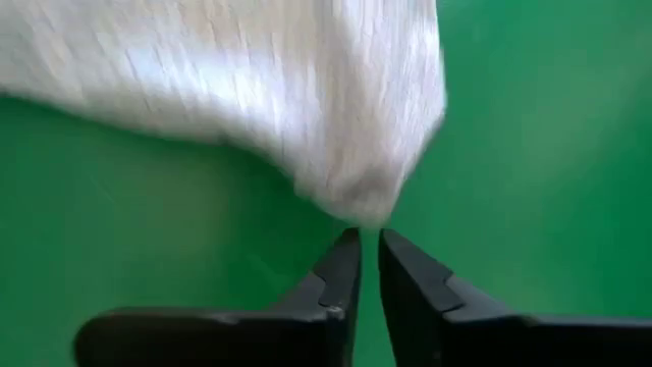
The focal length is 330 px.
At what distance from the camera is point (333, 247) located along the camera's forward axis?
0.294 feet

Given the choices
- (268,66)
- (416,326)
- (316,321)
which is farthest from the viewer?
(268,66)

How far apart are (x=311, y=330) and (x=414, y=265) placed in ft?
0.156

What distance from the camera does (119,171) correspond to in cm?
11.9

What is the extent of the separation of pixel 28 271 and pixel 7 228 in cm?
1.6

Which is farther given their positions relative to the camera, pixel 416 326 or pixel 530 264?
pixel 530 264

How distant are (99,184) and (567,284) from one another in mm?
204

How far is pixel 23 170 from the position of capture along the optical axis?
0.113m

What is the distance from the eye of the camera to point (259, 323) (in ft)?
0.115

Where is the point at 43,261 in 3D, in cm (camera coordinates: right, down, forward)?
(-9.9, 2.6, 11.3)

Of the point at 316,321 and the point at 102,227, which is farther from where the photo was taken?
the point at 102,227

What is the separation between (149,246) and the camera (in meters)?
0.120

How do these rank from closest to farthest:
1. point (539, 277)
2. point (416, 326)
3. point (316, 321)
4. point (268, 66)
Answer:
1. point (316, 321)
2. point (416, 326)
3. point (268, 66)
4. point (539, 277)

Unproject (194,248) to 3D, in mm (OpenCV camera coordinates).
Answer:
(-51, 23, 124)

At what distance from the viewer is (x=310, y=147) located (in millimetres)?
109

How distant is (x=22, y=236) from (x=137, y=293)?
42 millimetres

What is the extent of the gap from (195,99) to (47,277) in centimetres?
8.2

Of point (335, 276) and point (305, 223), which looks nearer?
point (335, 276)

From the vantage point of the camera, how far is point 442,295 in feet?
0.208

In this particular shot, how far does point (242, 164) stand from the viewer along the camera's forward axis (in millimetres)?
129

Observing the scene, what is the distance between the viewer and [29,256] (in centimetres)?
11.1

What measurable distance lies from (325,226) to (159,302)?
0.068 meters

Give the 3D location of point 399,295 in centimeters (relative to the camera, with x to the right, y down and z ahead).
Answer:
(1.7, 2.6, 7.8)
